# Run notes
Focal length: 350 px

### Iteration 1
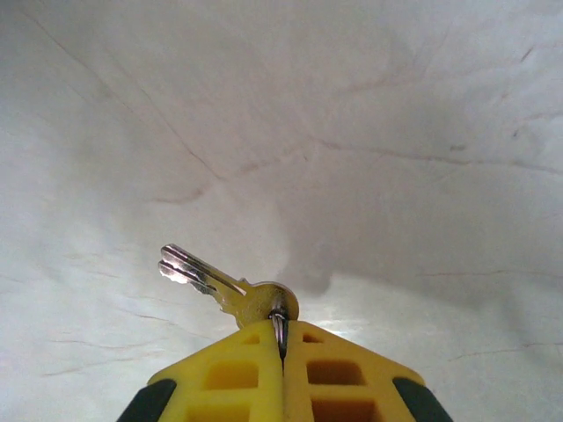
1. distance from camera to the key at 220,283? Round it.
0.10m.
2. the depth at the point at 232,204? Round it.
0.12m.

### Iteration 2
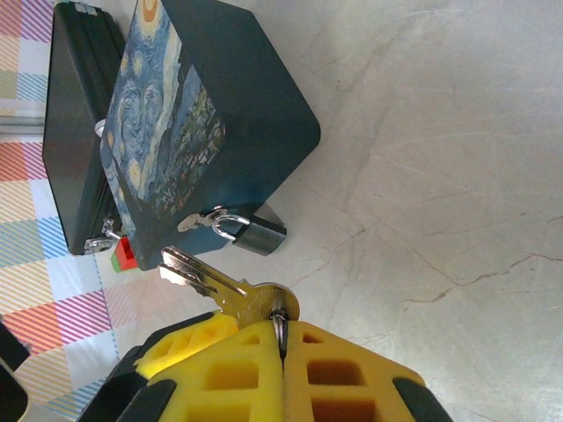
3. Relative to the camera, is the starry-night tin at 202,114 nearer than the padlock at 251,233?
Yes.
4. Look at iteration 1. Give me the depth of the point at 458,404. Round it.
0.11m.
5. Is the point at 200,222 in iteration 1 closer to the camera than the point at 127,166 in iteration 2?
Yes.
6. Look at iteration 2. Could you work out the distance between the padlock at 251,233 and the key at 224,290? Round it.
0.13m.
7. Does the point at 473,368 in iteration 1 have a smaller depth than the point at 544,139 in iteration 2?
Yes.
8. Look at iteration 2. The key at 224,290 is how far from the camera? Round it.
0.11m.
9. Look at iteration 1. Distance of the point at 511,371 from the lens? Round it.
0.10m.
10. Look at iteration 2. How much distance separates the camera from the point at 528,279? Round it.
0.14m.
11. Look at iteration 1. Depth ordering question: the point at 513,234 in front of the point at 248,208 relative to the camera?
Yes.
